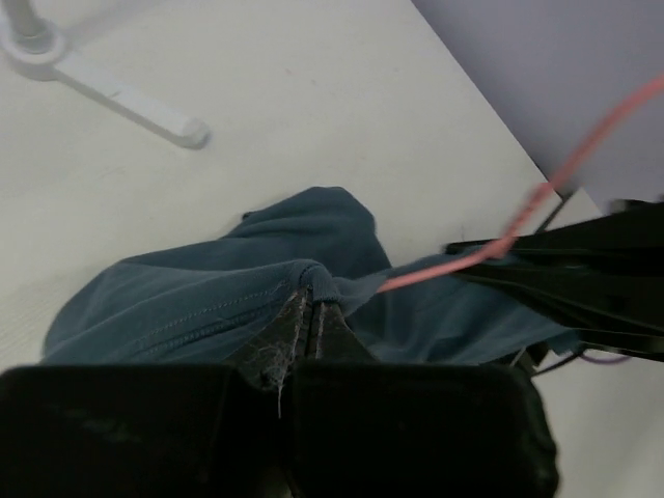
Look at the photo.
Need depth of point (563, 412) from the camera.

572 mm from the camera.

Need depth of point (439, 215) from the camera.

579 mm from the camera.

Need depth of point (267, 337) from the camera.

96 mm from the camera.

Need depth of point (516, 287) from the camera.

199 mm from the camera.

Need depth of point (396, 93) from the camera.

610 mm from the camera.

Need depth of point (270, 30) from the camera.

553 mm from the camera.

